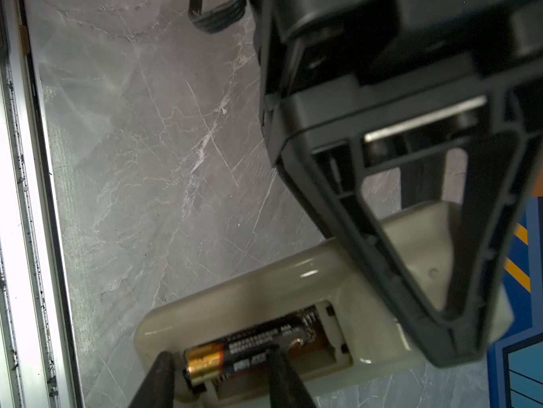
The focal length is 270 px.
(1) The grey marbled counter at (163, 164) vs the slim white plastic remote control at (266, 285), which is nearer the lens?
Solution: the slim white plastic remote control
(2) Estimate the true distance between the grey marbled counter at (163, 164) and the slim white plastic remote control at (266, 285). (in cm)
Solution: 24.8 centimeters
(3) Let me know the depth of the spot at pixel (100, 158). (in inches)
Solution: 10.5 inches
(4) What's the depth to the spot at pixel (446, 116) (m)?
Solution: 0.072 meters
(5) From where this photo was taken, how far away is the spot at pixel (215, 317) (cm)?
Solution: 9.7 centimeters
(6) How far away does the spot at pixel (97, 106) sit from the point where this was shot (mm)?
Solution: 267 millimeters
